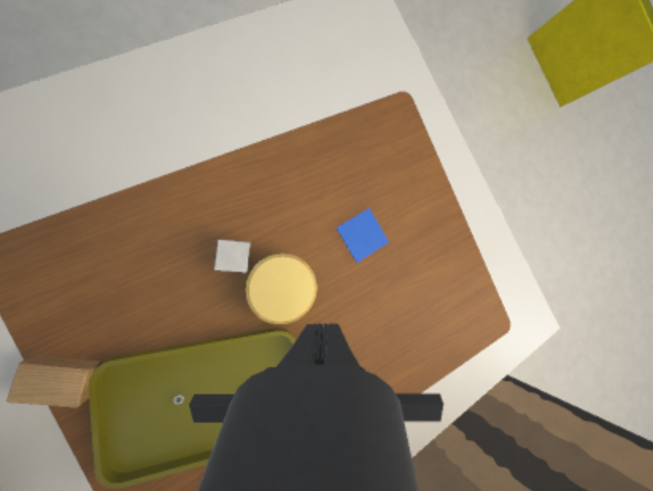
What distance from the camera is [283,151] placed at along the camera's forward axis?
41.5 centimetres

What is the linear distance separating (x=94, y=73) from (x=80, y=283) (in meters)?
0.245

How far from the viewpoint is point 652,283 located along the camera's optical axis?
1.691m

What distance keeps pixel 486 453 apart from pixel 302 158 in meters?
0.663

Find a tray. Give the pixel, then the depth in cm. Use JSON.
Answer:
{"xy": [150, 412], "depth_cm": 36.8}

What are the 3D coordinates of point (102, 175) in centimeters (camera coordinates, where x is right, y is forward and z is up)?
(-26.0, 36.7, 8.3)

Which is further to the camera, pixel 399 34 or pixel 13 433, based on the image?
pixel 399 34

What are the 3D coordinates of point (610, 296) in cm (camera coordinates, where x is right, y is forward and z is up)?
(155.1, 161.6, -27.1)

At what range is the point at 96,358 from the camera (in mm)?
360

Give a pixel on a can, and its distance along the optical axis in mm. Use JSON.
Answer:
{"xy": [282, 288], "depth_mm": 373}

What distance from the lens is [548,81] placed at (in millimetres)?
1567

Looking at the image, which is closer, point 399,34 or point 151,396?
point 151,396

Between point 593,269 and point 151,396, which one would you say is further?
point 593,269

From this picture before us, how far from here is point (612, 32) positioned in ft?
4.103

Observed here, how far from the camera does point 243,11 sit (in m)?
1.229

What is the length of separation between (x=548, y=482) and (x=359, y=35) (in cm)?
77.6

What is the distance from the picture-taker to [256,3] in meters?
1.242

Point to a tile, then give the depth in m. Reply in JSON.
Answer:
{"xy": [363, 235], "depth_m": 0.432}

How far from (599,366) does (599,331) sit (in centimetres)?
18.0

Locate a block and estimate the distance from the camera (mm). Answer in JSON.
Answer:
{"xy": [232, 256], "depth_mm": 362}

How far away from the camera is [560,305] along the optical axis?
1534 mm
